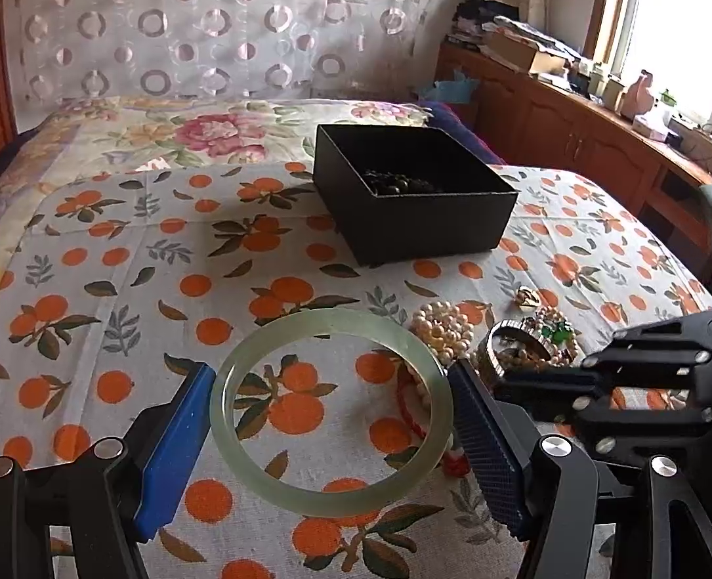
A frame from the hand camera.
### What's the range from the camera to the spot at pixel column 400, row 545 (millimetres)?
151

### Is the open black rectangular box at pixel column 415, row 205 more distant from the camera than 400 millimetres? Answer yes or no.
No.

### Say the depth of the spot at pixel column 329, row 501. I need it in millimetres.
92

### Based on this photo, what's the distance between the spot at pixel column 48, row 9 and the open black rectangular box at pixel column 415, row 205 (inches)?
85.6

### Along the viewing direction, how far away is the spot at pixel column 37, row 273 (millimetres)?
222

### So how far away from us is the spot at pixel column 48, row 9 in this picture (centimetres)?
115.6

